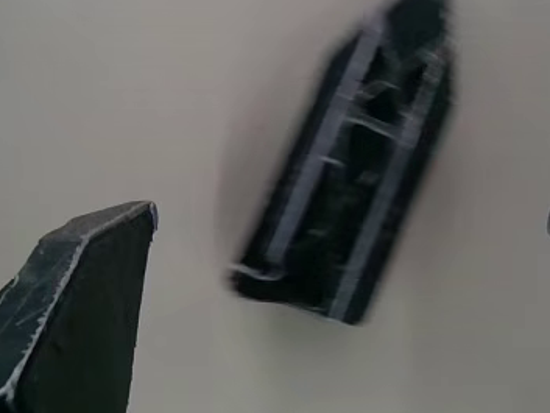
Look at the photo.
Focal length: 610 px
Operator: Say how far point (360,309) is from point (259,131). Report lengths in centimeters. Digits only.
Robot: 4.4
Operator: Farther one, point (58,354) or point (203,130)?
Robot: point (203,130)
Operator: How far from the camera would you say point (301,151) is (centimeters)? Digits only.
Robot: 11.8
